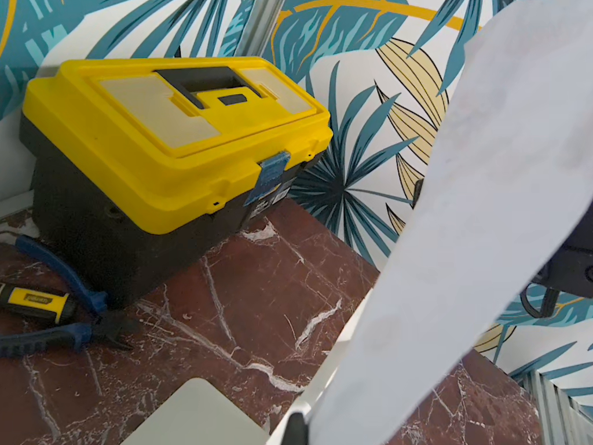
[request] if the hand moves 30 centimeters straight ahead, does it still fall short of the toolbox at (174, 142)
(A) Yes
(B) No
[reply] B
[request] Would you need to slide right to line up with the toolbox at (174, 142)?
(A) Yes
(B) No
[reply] B
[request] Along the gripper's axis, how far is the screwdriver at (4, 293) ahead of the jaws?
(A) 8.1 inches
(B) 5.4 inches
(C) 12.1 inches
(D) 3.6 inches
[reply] A
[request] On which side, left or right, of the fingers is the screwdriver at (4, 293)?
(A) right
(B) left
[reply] B
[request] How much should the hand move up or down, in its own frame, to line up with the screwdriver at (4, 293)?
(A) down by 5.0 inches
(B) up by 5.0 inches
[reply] A
